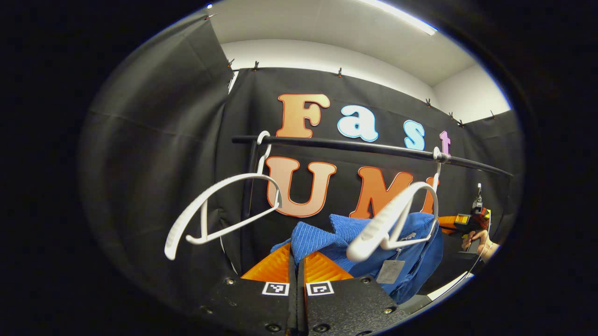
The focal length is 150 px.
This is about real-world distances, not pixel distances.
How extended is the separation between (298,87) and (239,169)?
582 millimetres

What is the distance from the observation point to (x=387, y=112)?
2.266ft

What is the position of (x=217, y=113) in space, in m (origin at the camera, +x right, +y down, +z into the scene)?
(-0.410, -0.329, 0.617)

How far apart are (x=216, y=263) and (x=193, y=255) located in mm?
185

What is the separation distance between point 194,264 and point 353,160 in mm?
961

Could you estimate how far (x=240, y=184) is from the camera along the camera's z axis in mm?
694

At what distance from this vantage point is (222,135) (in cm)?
65.4

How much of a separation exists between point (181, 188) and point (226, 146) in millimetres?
316

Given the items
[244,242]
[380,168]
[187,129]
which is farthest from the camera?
[380,168]

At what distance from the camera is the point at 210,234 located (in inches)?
21.93

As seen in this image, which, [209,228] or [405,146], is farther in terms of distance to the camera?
[405,146]

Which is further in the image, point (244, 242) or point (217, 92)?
point (217, 92)

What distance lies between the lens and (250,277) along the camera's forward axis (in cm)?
7.0

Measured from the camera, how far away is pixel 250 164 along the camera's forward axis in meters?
0.267

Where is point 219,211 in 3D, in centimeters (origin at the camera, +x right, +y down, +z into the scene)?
(-38.8, 22.4, 63.3)

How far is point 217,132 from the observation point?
62.8cm

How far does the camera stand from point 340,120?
0.690m

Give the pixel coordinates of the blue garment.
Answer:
(412,249)
